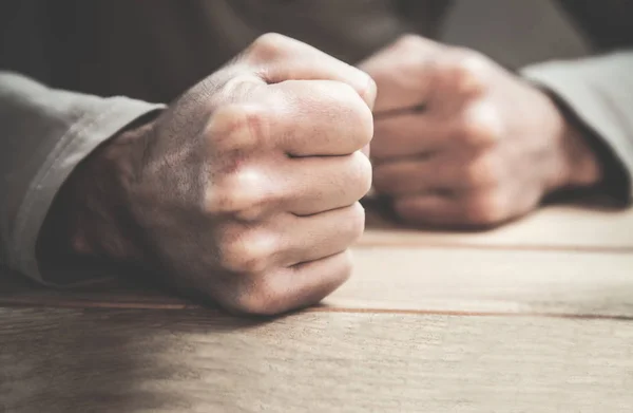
The camera is separated from the shirt cuff @ <61, 171> by 46.6 cm.
